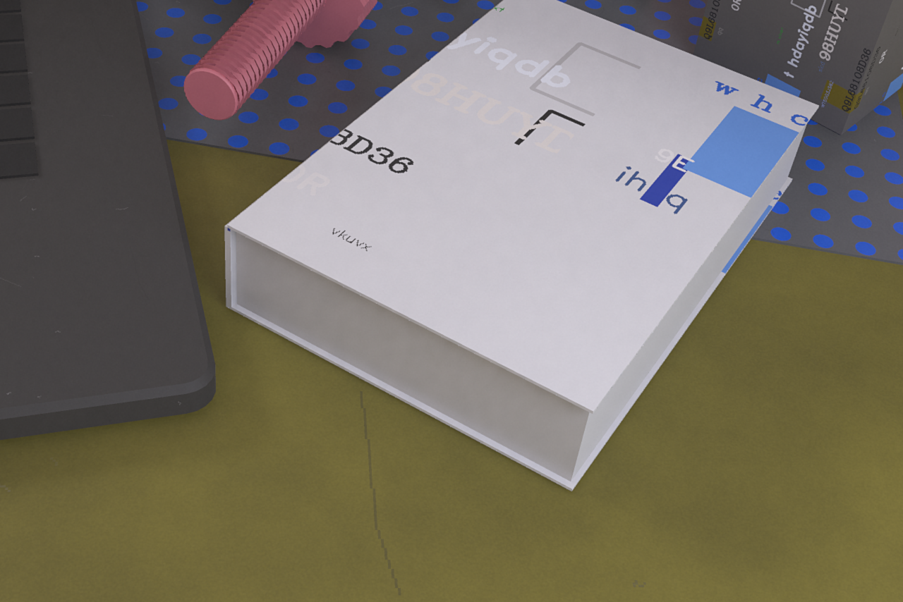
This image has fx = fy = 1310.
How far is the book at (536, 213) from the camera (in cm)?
41.0
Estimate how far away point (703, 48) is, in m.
0.512
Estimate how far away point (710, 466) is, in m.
0.367
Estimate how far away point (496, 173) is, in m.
0.398
